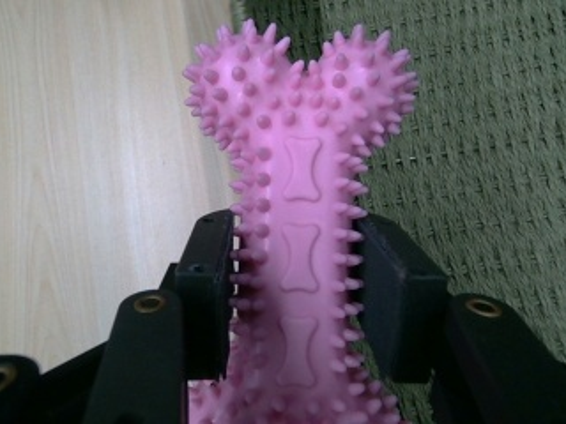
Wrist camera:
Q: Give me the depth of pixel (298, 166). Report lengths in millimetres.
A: 83 mm
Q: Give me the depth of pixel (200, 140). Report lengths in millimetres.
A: 276 mm
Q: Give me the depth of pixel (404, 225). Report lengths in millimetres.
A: 258 mm
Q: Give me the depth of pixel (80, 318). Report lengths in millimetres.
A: 257 mm
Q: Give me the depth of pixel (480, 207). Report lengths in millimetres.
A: 260 mm
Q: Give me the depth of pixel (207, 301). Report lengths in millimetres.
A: 66 mm
